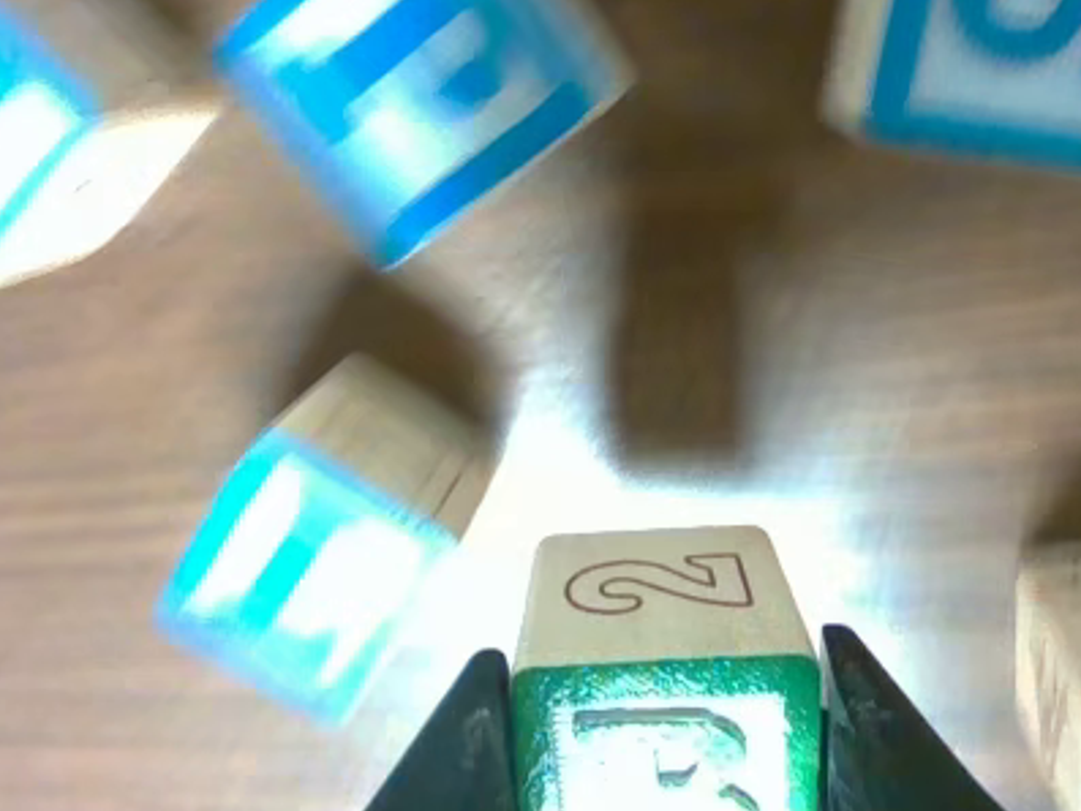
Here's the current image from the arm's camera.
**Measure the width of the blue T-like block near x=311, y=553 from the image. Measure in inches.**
1.1

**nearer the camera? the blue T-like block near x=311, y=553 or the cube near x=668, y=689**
cube

